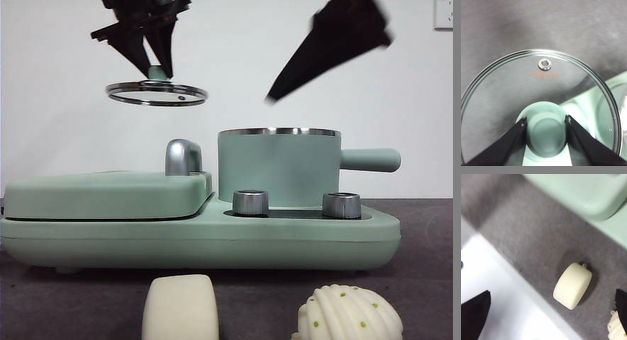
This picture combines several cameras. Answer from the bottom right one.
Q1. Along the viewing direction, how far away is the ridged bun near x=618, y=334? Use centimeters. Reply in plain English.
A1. Somewhere near 23.2 cm.

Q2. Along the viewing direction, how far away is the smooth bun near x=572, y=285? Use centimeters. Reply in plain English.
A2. Somewhere near 24.6 cm.

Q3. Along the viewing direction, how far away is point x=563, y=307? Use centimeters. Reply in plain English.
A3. Somewhere near 29.4 cm.

